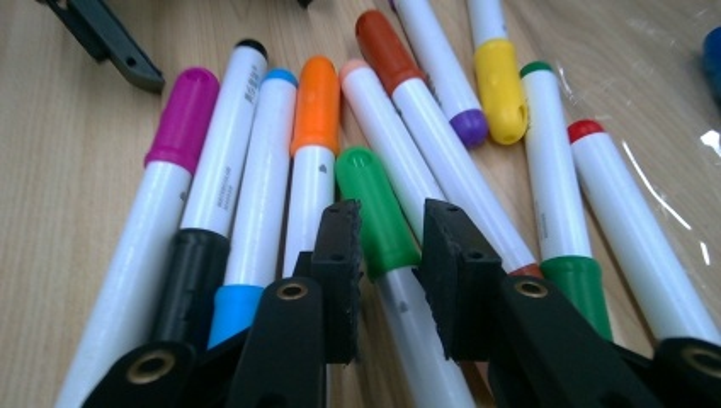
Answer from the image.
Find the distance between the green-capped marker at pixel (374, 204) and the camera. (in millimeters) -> Its depth is about 117 mm.
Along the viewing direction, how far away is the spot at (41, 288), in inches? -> 5 in.
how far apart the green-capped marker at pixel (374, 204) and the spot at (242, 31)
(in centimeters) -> Around 12 cm.
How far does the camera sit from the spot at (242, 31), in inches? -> That's 7 in.
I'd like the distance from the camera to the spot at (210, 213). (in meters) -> Somewhere near 0.11 m.
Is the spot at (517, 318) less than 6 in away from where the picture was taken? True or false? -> true
